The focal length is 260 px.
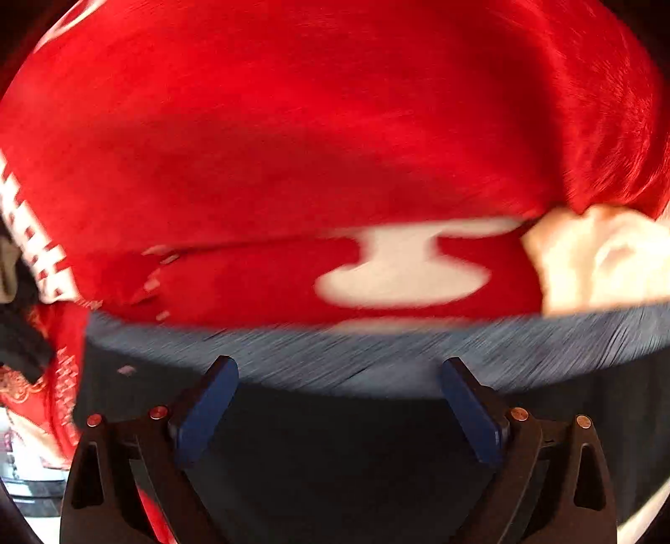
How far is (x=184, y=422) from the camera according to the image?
0.068 meters

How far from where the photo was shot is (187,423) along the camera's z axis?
0.069 meters

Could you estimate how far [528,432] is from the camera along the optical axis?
0.057 meters

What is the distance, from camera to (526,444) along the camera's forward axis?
5.2cm

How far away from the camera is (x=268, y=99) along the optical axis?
0.101m

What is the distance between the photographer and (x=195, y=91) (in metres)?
0.092

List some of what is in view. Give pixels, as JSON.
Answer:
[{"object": "dark pants", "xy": [335, 452]}, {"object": "blue patterned band", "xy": [377, 352]}]

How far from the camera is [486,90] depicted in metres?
0.085
